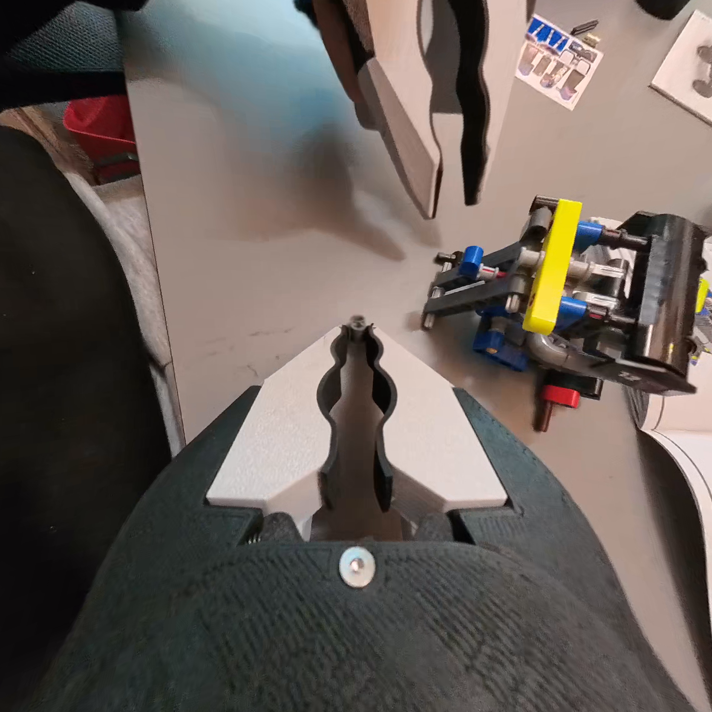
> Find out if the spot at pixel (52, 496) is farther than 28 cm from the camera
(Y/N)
N.
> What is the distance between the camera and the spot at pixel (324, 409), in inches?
3.9
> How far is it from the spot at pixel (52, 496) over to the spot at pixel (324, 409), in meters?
0.114
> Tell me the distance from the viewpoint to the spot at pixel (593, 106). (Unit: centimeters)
23.4
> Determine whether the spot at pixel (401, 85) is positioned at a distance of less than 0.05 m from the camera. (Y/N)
N.
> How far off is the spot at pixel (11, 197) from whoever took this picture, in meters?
0.153
